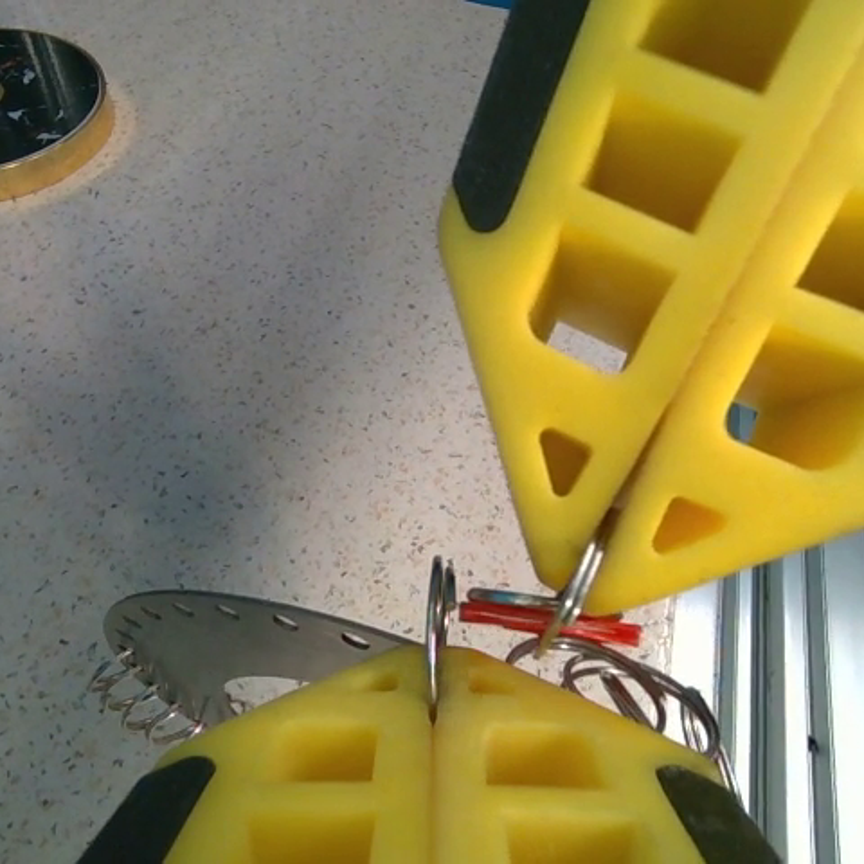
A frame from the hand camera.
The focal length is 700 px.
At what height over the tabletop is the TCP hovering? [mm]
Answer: 185
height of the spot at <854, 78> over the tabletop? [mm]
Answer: 256
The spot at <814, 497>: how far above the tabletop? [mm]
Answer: 233
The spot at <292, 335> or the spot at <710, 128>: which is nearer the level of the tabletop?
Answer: spot at <292, 335>
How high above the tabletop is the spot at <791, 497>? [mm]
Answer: 232
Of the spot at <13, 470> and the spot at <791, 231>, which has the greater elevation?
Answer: spot at <791, 231>
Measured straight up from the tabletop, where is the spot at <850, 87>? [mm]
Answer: 255
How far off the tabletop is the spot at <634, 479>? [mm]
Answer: 228
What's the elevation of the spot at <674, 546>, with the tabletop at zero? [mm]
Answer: 224
